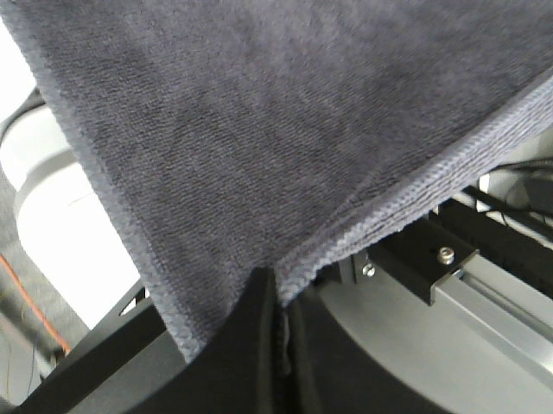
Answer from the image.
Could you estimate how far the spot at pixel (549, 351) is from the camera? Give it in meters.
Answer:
About 0.243 meters
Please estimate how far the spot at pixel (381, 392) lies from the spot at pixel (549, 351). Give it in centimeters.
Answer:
About 23.6 centimeters
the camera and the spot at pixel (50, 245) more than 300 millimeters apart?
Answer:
Yes
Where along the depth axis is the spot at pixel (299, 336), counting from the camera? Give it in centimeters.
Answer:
About 8.3 centimeters
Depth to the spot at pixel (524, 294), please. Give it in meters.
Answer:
About 0.272 meters
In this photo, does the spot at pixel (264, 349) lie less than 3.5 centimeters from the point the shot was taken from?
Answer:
No
